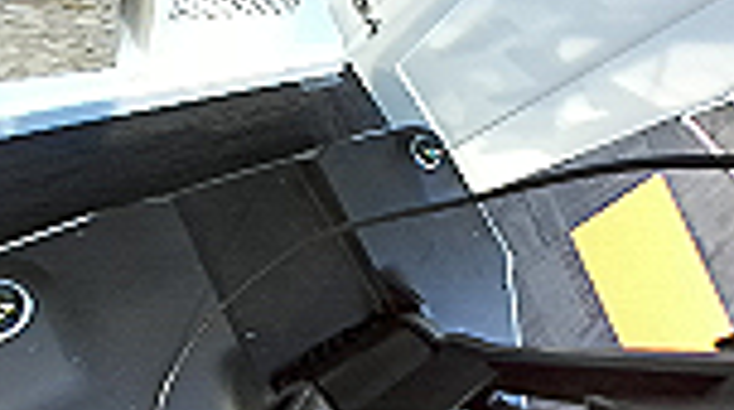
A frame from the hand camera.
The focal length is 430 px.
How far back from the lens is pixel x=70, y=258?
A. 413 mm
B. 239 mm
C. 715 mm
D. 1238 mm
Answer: A
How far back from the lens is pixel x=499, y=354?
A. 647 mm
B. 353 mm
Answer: B
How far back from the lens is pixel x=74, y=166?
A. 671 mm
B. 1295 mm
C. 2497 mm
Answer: A
